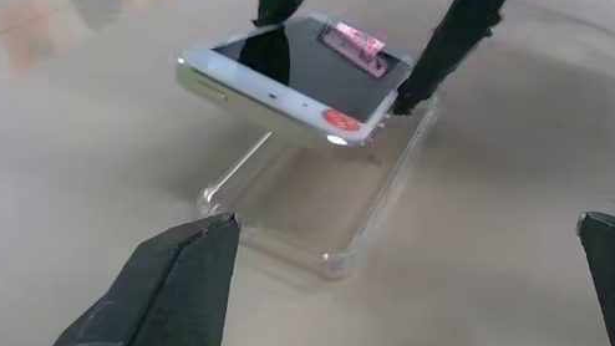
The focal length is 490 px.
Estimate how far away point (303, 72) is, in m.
0.174
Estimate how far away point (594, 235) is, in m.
0.095
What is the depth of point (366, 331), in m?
0.137
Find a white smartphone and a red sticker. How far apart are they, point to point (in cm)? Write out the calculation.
White smartphone: pixel (310, 77), depth: about 17.3 cm
Red sticker: pixel (335, 117), depth: about 15.9 cm
Gap in the image plane: about 1.9 cm
Depth gap = 17.3 - 15.9 = 1.4 cm
Total distance = sqrt(gap in the image plane^2 + depth gap^2) = sqrt(1.9^2 + 1.4^2) = 2.4 cm
